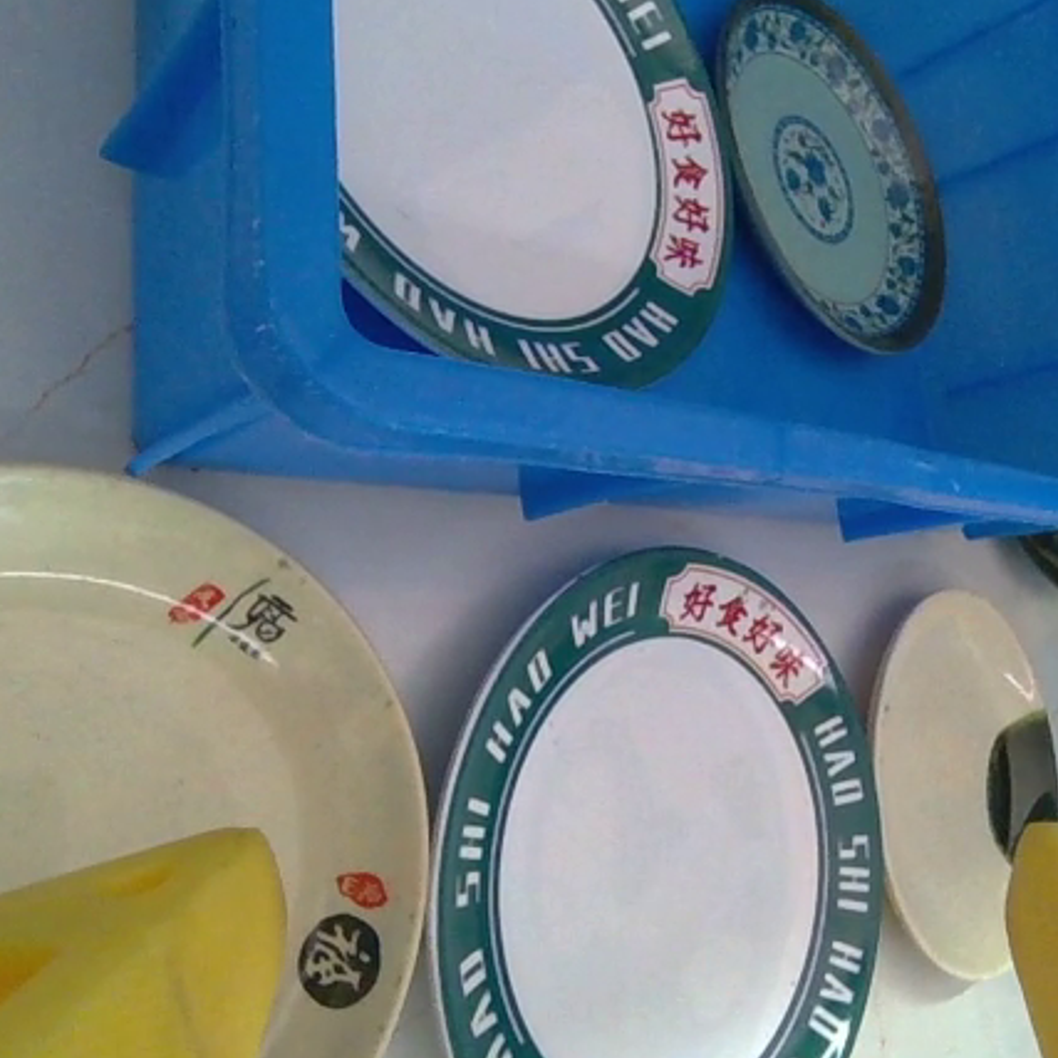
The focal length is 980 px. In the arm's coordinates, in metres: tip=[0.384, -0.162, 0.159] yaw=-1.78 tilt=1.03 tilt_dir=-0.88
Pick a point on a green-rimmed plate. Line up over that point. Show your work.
Green-rimmed plate: at (657, 898)
Going straight down, the gripper lands at: (136, 841)
Offset right in the image ≈ 0.143 m
Offset up in the image ≈ -0.021 m
Image right, in the arm's axes = (cos(yaw), sin(yaw)) = (cos(-1.78), sin(-1.78)) = (-0.208, -0.978)
Image up, in the arm's axes = (-sin(yaw), cos(yaw)) = (0.978, -0.208)
Move = offset right × image right + offset up × image up = 0.143 × (-0.208, -0.978) + (-0.021) × (0.978, -0.208) = (-0.050, -0.135) m
New position = tip + move = (0.384, -0.162) + (-0.050, -0.135) = (0.334, -0.297) m
Length of the move = √((-0.050)² + (-0.135)²) = 0.144 m
Lined up already (within 0.02 m)? 0.144 ≥ 0.02, so no
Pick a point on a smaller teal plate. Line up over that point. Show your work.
Smaller teal plate: at (833, 169)
Going straight down, the gripper lands at: (136, 841)
Offset right in the image ≈ 0.236 m
Offset up in the image ≈ 0.258 m
Image right, in the arm's axes = (cos(yaw), sin(yaw)) = (cos(-1.78), sin(-1.78)) = (-0.208, -0.978)
Image up, in the arm's axes = (-sin(yaw), cos(yaw)) = (0.978, -0.208)
Move = offset right × image right + offset up × image up = 0.236 × (-0.208, -0.978) + 0.258 × (0.978, -0.208) = (0.203, -0.284) m
New position = tip + move = (0.384, -0.162) + (0.203, -0.284) = (0.587, -0.446) m
Length of the move = √(0.203² + (-0.284)²) = 0.349 m
Lined up already (within 0.02 m)? 0.349 ≥ 0.02, so no
